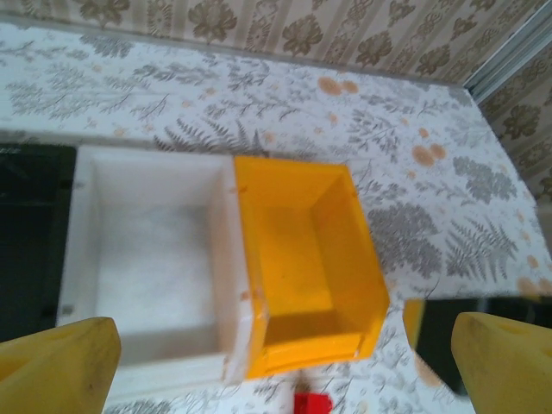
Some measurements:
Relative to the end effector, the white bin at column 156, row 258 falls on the left.
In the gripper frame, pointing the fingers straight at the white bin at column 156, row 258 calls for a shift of 115 mm to the left and 105 mm down.
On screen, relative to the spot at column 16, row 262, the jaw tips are lower.
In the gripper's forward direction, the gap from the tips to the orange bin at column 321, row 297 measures 201 mm.
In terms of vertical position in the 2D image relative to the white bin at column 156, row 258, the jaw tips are further down.
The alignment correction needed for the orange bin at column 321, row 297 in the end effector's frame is 41 mm to the right and 163 mm down.
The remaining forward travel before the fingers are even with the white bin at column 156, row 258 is 187 mm.
